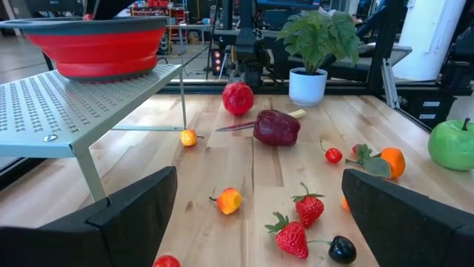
you're the gripper. is the strawberry located at column 292, row 243 less than 10 centimeters from your fingertips? Yes or no?
No

Is the fruit located at column 452, row 139 left or right of the robot hand?
Right

The fruit located at column 452, row 139: still ahead of the fingertips after they advance 10 centimeters in the direction they face? Yes or no?
Yes

